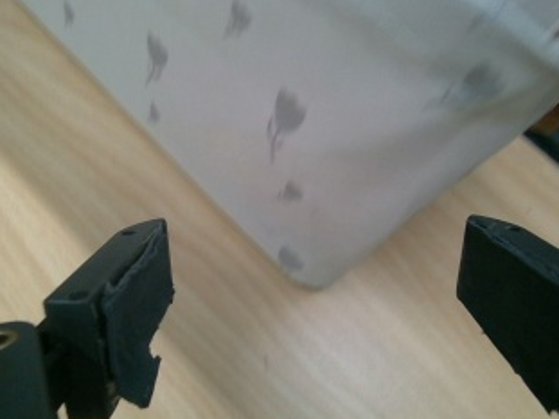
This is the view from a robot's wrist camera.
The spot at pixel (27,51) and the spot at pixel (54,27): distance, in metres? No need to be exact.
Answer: 0.03
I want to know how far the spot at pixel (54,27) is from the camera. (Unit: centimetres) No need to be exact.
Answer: 29
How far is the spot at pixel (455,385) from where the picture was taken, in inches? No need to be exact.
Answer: 10
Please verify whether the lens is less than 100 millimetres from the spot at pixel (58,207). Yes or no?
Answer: no
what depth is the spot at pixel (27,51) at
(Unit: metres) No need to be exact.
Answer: 0.30
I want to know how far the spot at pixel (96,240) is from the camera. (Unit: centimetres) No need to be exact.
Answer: 24
